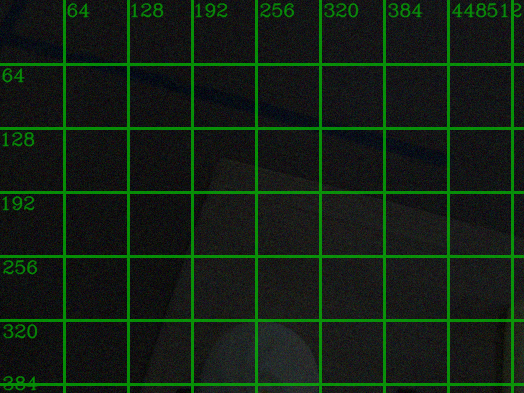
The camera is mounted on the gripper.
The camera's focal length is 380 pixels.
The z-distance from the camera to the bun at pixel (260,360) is 7.1 in.
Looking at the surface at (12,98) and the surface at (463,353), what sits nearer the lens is the surface at (463,353).
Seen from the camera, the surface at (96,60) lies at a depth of 10.4 in.
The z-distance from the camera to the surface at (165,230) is 9.4 in.
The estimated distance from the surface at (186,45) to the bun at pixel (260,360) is 8.4 in.
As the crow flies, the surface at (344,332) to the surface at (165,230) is 4.8 in.
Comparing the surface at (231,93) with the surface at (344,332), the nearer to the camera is the surface at (344,332).
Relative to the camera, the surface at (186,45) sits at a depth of 10.6 in.
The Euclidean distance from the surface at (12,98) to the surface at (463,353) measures 12.7 in.
